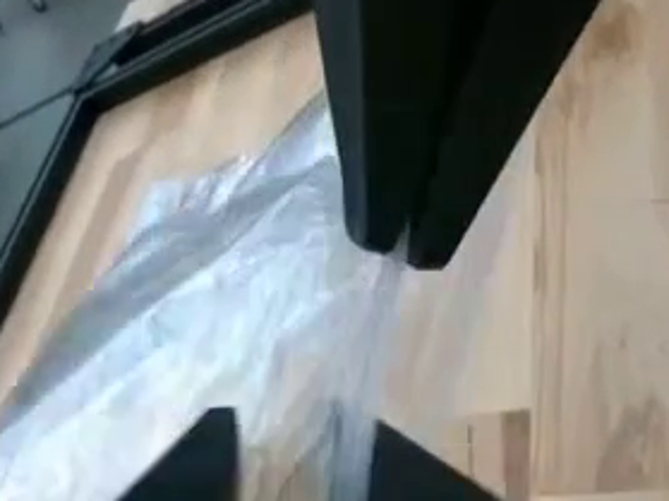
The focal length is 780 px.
(1) Work out how far the spot at pixel (x=610, y=418) is from the camera's viewpoint. Measure in meters. Just the number.
Solution: 0.257
(2) In terms of depth, which comes first from the camera: the spot at pixel (x=485, y=360) or the spot at pixel (x=631, y=89)?
Solution: spot at pixel (x=485, y=360)
(3) Distance of the spot at pixel (x=214, y=65) from the lens? Measure in meters. Just the number.
Solution: 0.572
(4) distance camera the spot at pixel (x=495, y=274)
Measure in meters. Just the number.
Solution: 0.318
(5) What's the distance from my viewpoint to the spot at pixel (x=535, y=197)? Measure in meters. Just the number.
Solution: 0.333
(6) Estimate depth: the spot at pixel (x=449, y=322). Measure in meters. Just the number.
Solution: 0.314
(7) The spot at pixel (x=535, y=197) from the spot at pixel (x=449, y=322), distance? Measure in meters. Just the number.
Solution: 0.064
